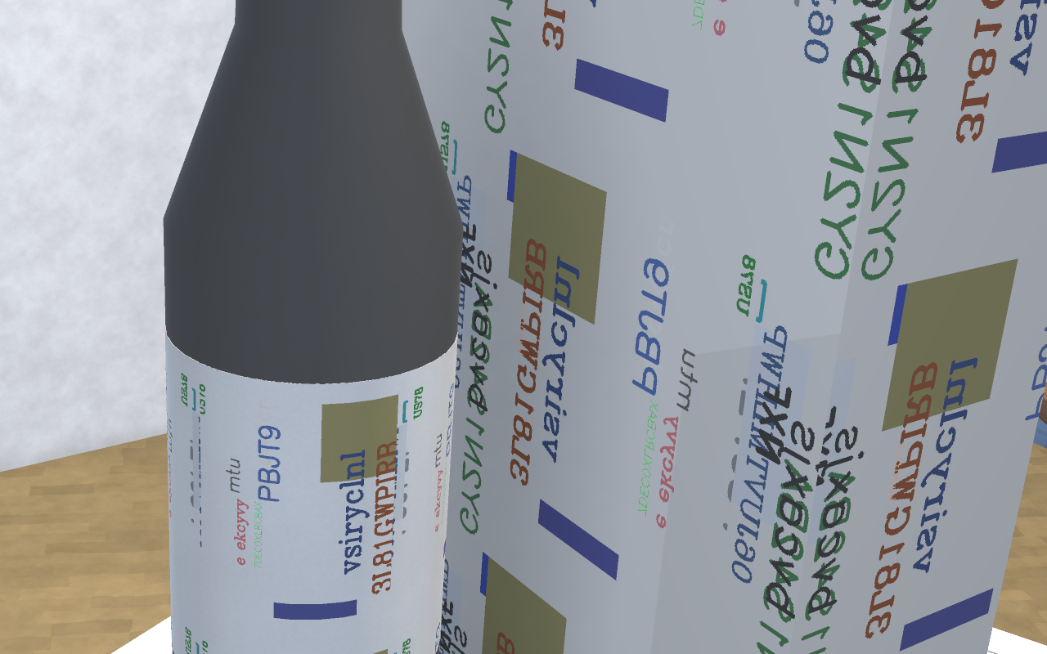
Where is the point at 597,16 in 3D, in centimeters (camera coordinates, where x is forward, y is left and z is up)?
(29.7, -1.5, 6.1)

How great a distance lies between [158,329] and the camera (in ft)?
11.172

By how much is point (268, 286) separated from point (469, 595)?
125 millimetres

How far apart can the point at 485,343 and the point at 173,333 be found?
7.9 cm

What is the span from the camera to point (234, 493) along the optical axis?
0.298 metres

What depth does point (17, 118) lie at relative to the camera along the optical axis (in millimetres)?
3043

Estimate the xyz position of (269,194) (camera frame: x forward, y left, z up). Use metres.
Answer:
(0.278, 0.047, 0.024)

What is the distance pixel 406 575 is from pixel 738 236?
101 mm

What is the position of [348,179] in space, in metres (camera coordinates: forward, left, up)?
(0.279, 0.032, 0.027)

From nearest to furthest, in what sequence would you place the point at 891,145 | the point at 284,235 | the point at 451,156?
1. the point at 891,145
2. the point at 284,235
3. the point at 451,156

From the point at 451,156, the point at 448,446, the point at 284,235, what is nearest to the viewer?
the point at 284,235

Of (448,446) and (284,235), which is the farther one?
(448,446)

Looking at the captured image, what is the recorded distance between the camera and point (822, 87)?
25.2 cm

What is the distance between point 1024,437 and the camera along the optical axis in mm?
306

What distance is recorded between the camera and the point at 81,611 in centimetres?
281.6

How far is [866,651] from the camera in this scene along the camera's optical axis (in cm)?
29.8

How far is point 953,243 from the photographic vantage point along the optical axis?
0.881ft

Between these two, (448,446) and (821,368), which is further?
(448,446)

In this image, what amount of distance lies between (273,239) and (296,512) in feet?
0.184

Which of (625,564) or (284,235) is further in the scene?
(625,564)

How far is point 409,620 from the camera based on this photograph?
12.60 inches

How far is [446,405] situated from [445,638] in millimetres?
99

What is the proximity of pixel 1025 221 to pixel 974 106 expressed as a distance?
0.104 ft
